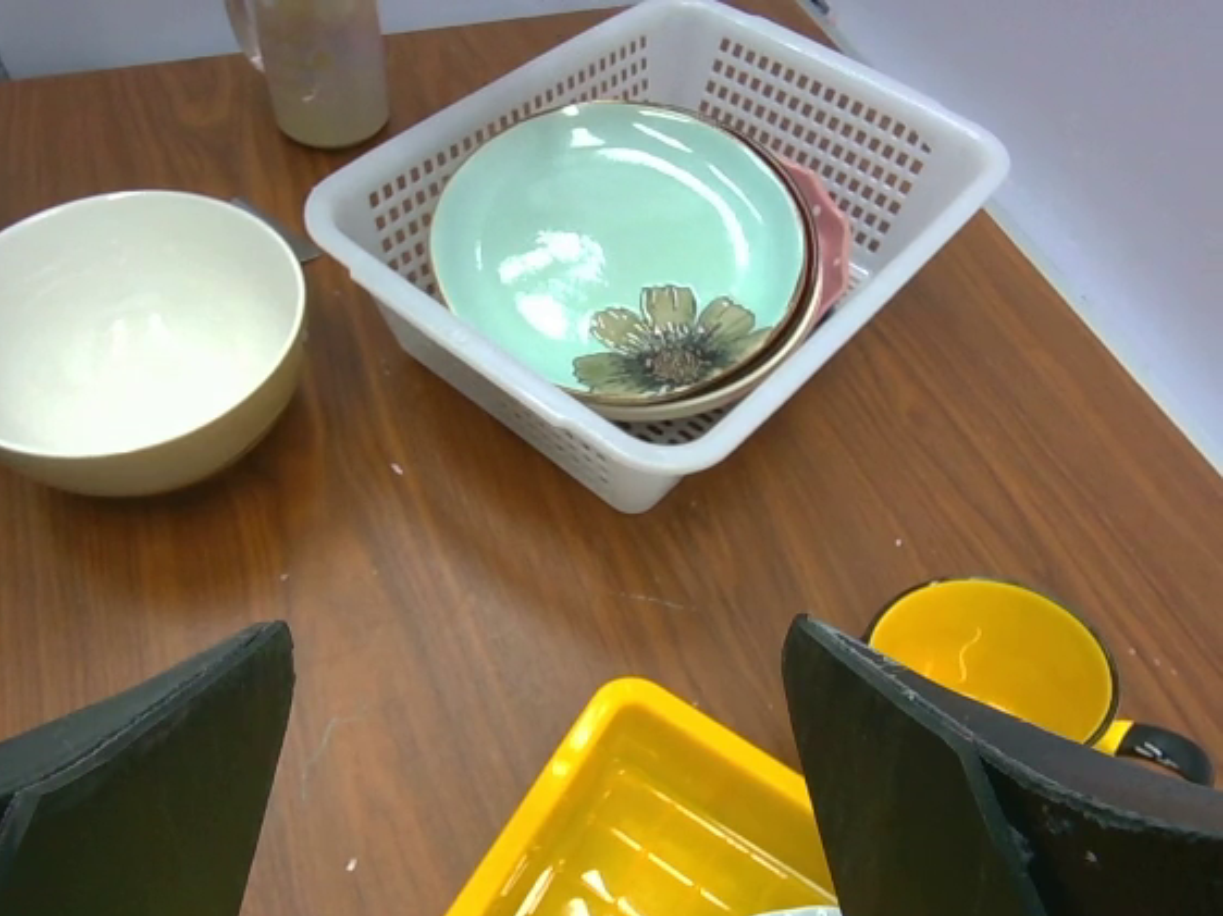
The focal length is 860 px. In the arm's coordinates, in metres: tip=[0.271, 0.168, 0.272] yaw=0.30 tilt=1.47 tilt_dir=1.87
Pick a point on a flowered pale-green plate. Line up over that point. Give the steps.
Flowered pale-green plate: at (616, 240)
Going straight down, the gripper lands at: (511, 884)
Gap right in the image ≈ 0.049 m
Gap up in the image ≈ 0.332 m
Image right, in the arm's axes = (cos(yaw), sin(yaw)) = (cos(0.30), sin(0.30)) = (0.955, 0.296)
Image up, in the arm's axes = (-sin(yaw), cos(yaw)) = (-0.296, 0.955)
Move = gap right × image right + gap up × image up = 0.049 × (0.955, 0.296) + 0.332 × (-0.296, 0.955) = (-0.051, 0.332) m
New position = tip + move = (0.271, 0.168) + (-0.051, 0.332) = (0.220, 0.500) m
Distance to move = √((-0.051)² + 0.332²) = 0.336 m
Lined up to begin with (within 0.02 m)? 0.336 ≥ 0.02, so no
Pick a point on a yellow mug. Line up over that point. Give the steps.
Yellow mug: at (997, 642)
Going straight down, the gripper lands at: (511, 884)
Gap right in the image ≈ 0.196 m
Gap up in the image ≈ 0.090 m
Image right, in the arm's axes = (cos(yaw), sin(yaw)) = (cos(0.30), sin(0.30)) = (0.955, 0.296)
Image up, in the arm's axes = (-sin(yaw), cos(yaw)) = (-0.296, 0.955)
Move = gap right × image right + gap up × image up = 0.196 × (0.955, 0.296) + 0.090 × (-0.296, 0.955) = (0.161, 0.144) m
New position = tip + move = (0.271, 0.168) + (0.161, 0.144) = (0.432, 0.312) m
Distance to move = √(0.161² + 0.144²) = 0.216 m
Lined up to begin with (within 0.02 m)? 0.216 ≥ 0.02, so no
